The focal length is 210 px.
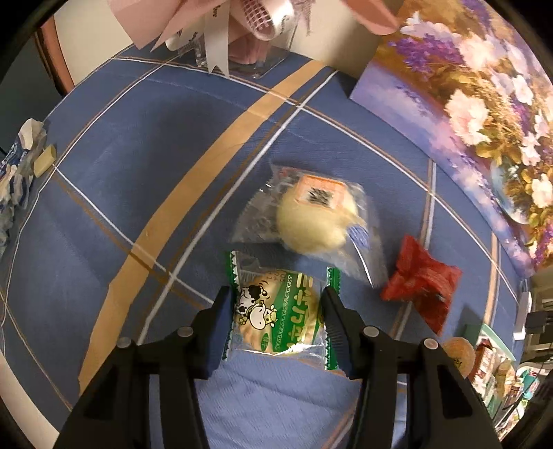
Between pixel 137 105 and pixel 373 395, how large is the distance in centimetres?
32.6

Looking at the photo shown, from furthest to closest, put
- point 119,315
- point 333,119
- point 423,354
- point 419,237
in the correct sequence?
1. point 333,119
2. point 419,237
3. point 119,315
4. point 423,354

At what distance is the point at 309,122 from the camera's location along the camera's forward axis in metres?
0.212

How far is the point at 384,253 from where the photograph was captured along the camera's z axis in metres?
0.183

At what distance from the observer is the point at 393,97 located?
0.205 m

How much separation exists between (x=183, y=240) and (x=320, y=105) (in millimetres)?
223

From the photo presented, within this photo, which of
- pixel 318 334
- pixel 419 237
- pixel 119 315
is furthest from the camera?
pixel 419 237

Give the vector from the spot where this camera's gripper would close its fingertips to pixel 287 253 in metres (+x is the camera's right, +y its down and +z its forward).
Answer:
(0.010, -0.022, 0.037)

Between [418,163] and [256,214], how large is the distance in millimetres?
237

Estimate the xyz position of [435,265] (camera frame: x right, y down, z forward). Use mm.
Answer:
(134, 24, 139)

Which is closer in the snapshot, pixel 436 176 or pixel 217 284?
pixel 217 284

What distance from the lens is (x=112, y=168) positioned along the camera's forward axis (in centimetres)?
16.2

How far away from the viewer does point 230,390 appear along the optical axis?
13.1 cm

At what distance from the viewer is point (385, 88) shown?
200 millimetres

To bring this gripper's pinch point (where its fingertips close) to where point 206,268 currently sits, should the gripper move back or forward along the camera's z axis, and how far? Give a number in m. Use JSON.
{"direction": "forward", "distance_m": 0.024}

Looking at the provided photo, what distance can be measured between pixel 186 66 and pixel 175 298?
0.314 m

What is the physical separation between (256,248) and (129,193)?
0.130m

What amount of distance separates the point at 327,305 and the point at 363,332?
0.104 ft

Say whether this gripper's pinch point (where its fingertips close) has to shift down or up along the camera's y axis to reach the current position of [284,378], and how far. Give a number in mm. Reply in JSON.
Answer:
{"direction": "down", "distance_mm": 77}

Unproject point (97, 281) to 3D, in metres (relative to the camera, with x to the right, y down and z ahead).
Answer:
(-0.155, 0.039, 0.134)

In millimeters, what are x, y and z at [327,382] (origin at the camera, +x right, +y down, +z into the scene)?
(44, 122, 144)

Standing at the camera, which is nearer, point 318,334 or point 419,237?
point 318,334

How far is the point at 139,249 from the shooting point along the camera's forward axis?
0.149m

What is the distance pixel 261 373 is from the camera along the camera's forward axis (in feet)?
0.456

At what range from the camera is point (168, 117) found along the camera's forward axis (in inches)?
7.37

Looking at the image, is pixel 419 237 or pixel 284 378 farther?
pixel 419 237

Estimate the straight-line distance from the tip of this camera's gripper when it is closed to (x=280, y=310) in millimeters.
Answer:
25
